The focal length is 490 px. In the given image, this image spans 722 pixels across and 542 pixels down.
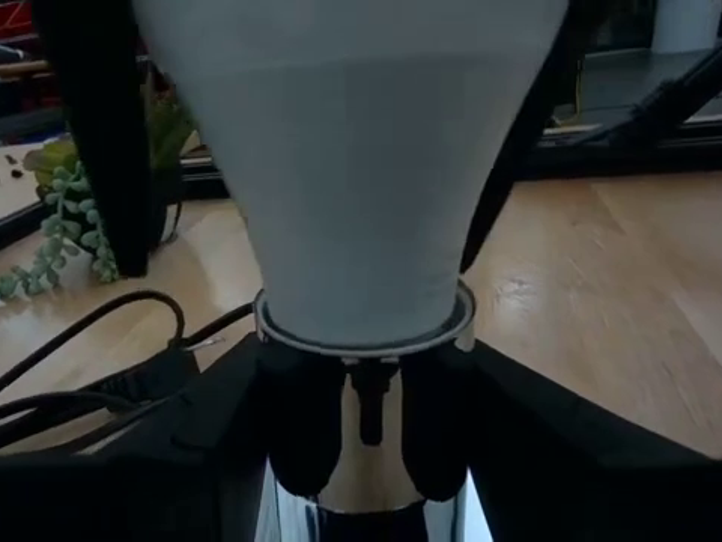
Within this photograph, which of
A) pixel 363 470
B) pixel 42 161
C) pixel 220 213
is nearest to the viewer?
pixel 363 470

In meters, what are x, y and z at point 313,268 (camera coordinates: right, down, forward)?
(-0.007, 0.000, 0.072)

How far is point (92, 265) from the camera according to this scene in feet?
0.98

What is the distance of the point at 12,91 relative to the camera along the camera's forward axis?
288.4 centimetres

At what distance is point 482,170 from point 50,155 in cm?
34.2

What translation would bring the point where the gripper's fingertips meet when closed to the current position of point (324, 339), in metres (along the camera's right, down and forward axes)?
(-0.008, -0.009, -0.032)

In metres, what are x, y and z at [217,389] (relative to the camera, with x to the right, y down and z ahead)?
(-0.023, 0.019, 0.077)

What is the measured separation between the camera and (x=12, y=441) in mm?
177

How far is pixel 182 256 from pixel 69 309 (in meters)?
0.08

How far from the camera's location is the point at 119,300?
270mm

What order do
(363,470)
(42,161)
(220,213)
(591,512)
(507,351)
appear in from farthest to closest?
(220,213) > (42,161) > (507,351) > (363,470) > (591,512)

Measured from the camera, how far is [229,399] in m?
0.07

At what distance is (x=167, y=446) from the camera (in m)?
0.06

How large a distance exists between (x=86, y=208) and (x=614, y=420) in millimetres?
310

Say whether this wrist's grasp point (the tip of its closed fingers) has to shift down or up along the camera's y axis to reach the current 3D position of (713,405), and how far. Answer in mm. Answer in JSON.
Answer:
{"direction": "down", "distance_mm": 24}

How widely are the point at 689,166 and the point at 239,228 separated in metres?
0.33

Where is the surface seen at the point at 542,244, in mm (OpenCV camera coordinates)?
(102, -15, 285)

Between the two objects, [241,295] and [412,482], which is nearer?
[412,482]

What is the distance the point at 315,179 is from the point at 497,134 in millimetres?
26

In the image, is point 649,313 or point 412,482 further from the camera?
point 649,313

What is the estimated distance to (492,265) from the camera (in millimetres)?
270

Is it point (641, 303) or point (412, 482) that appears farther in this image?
point (641, 303)

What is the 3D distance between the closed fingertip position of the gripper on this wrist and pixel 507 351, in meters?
0.11

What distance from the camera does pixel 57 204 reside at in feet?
0.99

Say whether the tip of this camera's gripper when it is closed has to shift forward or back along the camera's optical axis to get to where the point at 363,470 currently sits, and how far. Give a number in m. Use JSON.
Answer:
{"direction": "back", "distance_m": 0.024}

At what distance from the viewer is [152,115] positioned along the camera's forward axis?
12.18 inches

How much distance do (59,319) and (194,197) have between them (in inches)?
8.13
